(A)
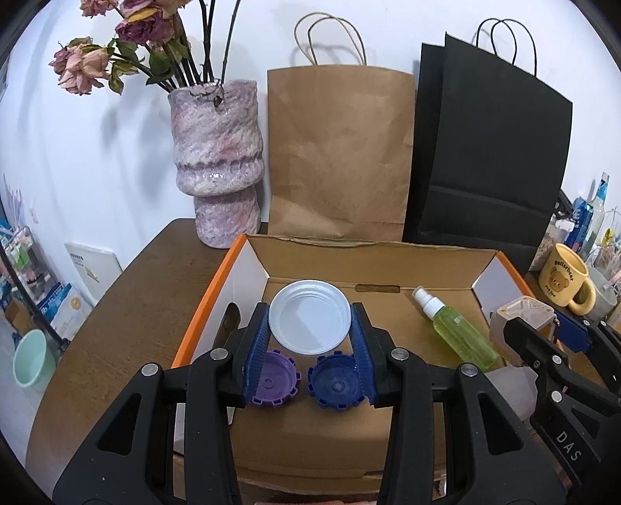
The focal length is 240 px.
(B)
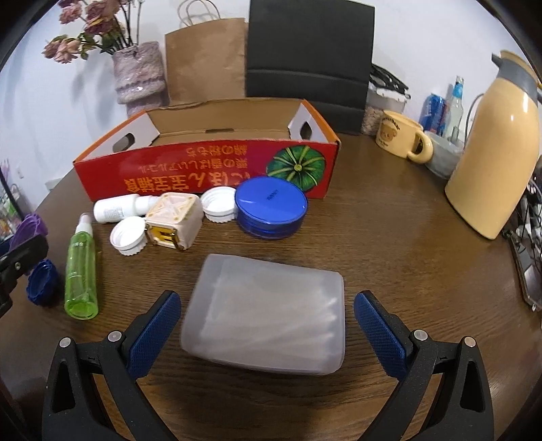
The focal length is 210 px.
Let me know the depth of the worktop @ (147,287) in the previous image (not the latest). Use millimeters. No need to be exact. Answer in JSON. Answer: {"estimate_mm": 273}
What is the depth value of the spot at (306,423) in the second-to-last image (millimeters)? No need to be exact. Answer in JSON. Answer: {"estimate_mm": 154}
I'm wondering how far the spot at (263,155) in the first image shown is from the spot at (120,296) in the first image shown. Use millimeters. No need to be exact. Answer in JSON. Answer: {"estimate_mm": 298}
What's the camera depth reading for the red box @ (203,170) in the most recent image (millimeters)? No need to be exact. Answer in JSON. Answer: {"estimate_mm": 197}
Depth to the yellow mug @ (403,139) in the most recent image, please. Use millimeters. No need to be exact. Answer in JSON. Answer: {"estimate_mm": 320}
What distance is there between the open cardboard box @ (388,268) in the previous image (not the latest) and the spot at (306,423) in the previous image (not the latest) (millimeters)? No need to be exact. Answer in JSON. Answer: {"estimate_mm": 190}
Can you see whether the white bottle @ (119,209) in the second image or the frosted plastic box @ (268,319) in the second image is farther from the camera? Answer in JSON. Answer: {"estimate": "white bottle"}
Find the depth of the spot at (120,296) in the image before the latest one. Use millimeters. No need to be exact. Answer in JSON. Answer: {"estimate_mm": 252}
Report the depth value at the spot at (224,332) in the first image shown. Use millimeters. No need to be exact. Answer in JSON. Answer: {"estimate_mm": 183}
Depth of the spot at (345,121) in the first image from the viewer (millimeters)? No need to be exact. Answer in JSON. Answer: {"estimate_mm": 275}
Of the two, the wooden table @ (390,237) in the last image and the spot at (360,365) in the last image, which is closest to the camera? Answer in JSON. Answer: {"estimate": "spot at (360,365) in the last image"}
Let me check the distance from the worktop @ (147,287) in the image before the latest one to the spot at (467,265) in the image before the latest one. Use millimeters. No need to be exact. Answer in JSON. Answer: {"estimate_mm": 427}
